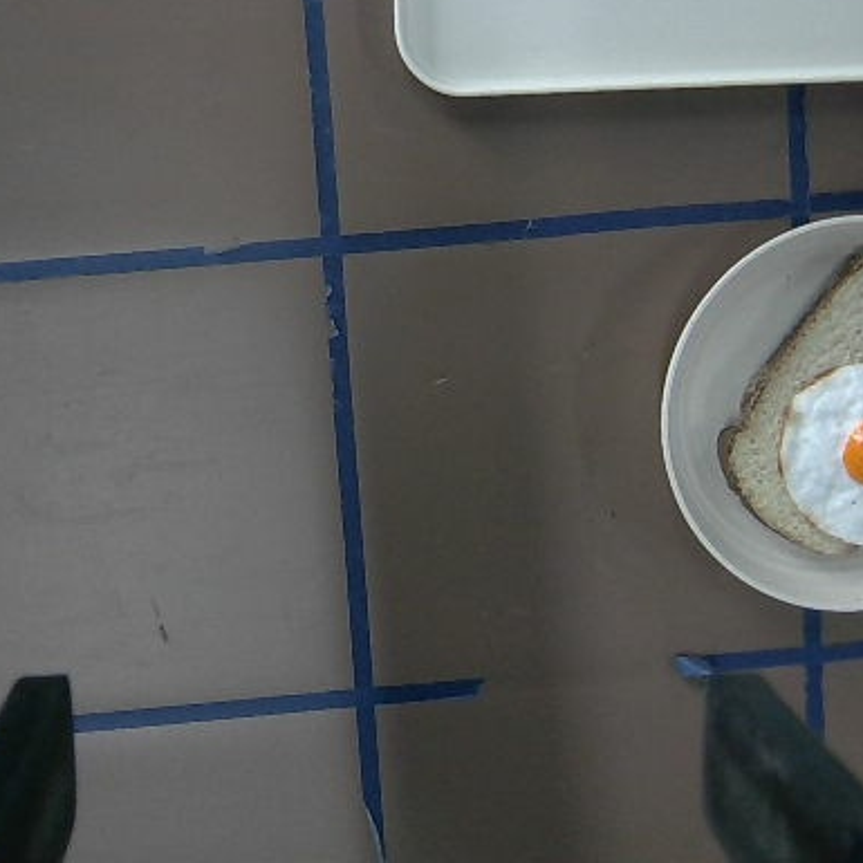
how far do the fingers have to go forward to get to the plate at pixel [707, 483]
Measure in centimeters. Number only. 36.4
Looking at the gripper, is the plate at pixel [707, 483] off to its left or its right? right
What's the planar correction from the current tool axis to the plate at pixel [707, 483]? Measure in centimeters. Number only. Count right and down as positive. 19.1, 6.2
